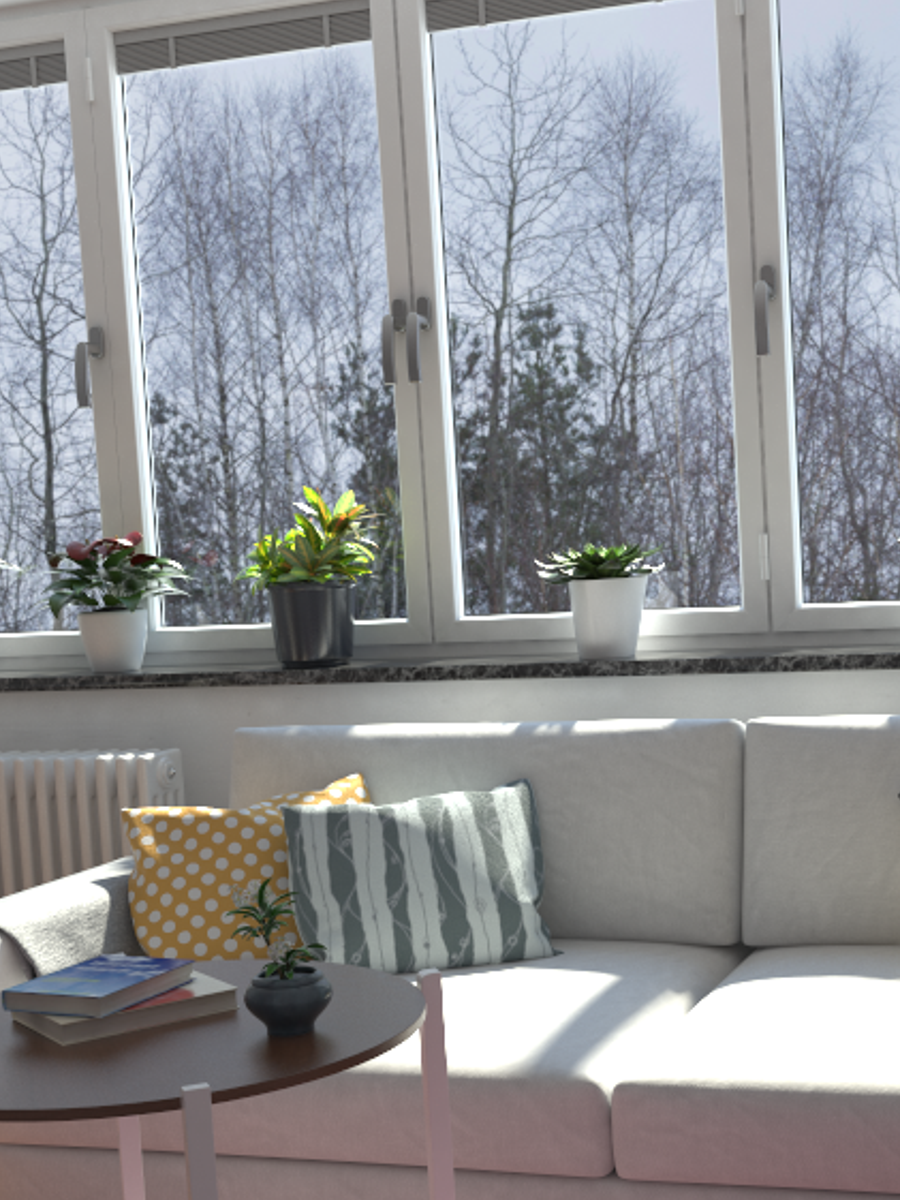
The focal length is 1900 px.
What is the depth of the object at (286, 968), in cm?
206.8
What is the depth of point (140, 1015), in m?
2.173
